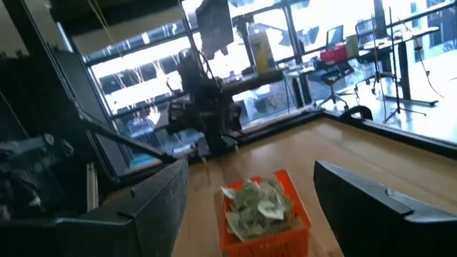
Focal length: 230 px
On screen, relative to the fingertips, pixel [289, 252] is lower.
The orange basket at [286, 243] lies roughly 21.7 cm from the fingertips.
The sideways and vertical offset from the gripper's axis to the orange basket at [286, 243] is 5.6 cm right and 17.3 cm down.
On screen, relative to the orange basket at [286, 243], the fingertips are higher.
